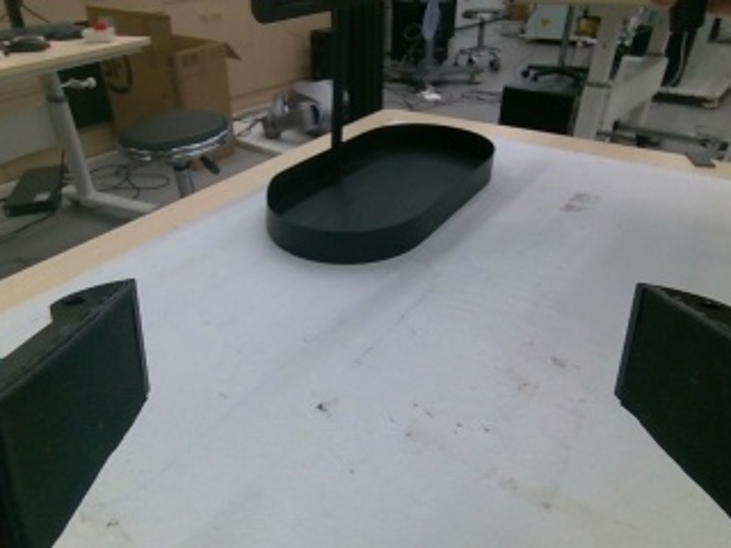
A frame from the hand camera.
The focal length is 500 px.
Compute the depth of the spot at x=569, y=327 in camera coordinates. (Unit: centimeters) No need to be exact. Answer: 34 cm
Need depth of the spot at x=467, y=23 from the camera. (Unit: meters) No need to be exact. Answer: 3.84 m
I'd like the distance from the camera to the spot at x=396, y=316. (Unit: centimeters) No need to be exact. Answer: 34 cm
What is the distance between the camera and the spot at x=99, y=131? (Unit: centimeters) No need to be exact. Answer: 231 cm
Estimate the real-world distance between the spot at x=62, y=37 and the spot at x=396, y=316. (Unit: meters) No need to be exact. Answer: 1.70 m
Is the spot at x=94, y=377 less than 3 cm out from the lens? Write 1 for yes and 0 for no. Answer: 0
